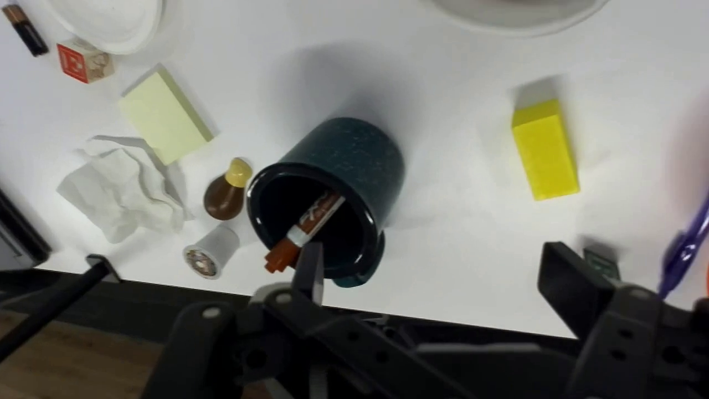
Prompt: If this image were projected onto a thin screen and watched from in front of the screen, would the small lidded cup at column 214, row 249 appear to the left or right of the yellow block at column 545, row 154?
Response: left

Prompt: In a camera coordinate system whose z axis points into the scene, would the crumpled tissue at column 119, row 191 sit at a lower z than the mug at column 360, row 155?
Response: no

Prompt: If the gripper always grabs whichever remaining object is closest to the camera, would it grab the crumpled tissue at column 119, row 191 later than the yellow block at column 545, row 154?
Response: yes

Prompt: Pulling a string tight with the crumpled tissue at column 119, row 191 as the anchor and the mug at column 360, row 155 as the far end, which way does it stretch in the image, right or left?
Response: right

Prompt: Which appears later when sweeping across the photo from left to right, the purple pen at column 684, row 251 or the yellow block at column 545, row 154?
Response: the purple pen

